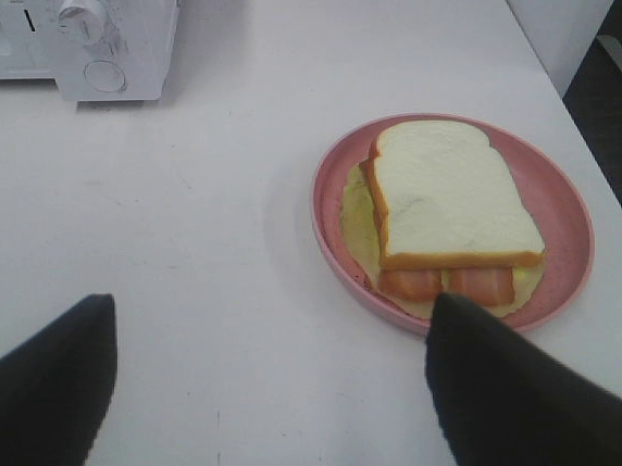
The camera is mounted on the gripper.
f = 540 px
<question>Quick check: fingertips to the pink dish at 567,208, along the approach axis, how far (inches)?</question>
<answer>11.2 in.</answer>
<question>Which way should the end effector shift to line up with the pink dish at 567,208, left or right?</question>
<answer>Right.</answer>
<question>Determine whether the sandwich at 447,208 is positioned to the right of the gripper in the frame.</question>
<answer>Yep.</answer>
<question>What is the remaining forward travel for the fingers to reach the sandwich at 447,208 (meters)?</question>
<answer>0.254 m.</answer>
